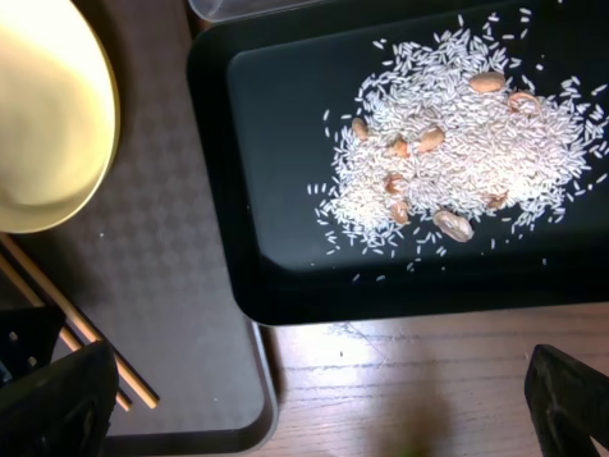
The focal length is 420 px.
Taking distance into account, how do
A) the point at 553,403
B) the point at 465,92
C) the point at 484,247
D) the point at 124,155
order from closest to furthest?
the point at 553,403, the point at 465,92, the point at 484,247, the point at 124,155

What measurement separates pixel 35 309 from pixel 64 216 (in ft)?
0.25

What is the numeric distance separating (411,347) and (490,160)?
0.478ft

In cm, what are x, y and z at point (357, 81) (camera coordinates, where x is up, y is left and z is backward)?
(9.3, -3.4, -26.1)

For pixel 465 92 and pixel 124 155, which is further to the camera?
pixel 124 155

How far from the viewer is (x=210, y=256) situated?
311 millimetres

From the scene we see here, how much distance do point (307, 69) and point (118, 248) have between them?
0.640 ft

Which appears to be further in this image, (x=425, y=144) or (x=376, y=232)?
(x=376, y=232)

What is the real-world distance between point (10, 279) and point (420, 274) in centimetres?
32.7

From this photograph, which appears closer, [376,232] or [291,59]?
[291,59]

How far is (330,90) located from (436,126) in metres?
0.07

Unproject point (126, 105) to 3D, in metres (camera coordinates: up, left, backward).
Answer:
(0.086, 0.124, -0.292)

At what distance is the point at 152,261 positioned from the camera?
32.0cm

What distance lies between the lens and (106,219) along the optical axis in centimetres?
31.7

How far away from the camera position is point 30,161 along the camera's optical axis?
315mm

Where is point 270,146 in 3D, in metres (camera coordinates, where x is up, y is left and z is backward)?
(0.055, 0.023, -0.282)

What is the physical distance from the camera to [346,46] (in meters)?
0.26

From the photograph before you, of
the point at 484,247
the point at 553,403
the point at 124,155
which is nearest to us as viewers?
the point at 553,403

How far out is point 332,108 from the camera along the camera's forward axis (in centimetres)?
26.8

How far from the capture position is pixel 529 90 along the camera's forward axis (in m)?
0.24

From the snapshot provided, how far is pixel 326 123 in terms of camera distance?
27.1 centimetres

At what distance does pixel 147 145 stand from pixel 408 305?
21.1cm

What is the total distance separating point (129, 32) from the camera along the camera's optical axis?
0.28 m
